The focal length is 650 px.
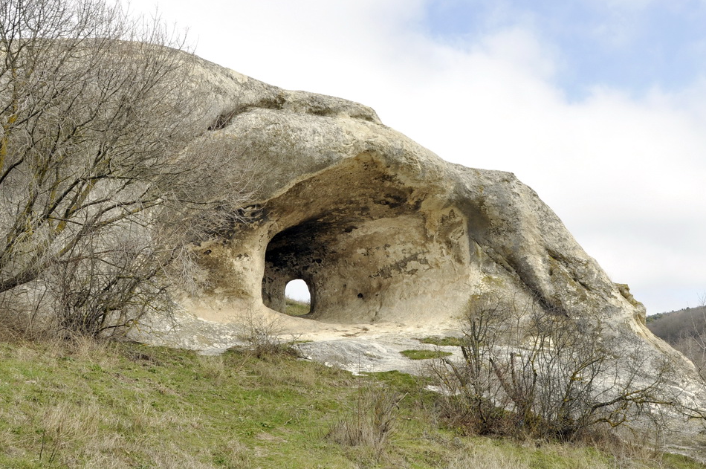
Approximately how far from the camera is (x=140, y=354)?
9.08m

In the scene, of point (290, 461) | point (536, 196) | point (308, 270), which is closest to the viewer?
point (290, 461)

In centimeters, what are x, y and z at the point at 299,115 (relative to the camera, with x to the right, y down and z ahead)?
(-104, -235, 1274)

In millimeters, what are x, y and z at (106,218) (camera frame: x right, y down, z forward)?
(-3715, -257, 10099)

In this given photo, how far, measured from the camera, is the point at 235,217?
10.1 metres

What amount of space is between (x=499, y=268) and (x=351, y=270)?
3.98 metres

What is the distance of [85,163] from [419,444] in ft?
19.2

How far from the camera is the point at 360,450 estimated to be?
6.07m

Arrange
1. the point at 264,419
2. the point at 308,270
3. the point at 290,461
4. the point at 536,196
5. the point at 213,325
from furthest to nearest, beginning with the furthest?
the point at 308,270, the point at 536,196, the point at 213,325, the point at 264,419, the point at 290,461

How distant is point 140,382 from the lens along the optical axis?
292 inches

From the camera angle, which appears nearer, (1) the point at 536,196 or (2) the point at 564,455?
(2) the point at 564,455

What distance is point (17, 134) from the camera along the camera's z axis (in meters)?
8.88

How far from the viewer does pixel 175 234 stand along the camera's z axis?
952 cm

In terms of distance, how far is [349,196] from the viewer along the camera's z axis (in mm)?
14158

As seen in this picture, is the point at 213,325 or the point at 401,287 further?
the point at 401,287

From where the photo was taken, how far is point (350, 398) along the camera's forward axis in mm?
8534

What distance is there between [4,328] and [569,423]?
7.01 m

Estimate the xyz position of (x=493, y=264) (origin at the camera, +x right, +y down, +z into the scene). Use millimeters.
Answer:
(3177, 673, 14449)

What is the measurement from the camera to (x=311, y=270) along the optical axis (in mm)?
17335

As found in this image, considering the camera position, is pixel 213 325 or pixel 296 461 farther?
pixel 213 325

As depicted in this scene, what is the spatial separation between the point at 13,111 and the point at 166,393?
13.7ft

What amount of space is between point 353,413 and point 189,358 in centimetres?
324

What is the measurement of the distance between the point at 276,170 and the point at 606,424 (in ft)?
23.5
